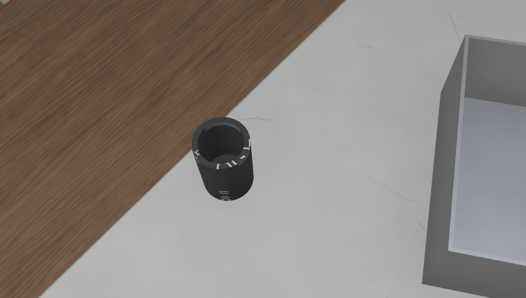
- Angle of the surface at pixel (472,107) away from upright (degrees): 90 degrees
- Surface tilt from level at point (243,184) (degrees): 89 degrees
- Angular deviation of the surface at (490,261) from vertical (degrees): 2 degrees
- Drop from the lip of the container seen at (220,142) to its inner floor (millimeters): 42 mm
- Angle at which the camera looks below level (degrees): 63 degrees
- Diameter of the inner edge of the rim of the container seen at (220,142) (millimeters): 28 mm
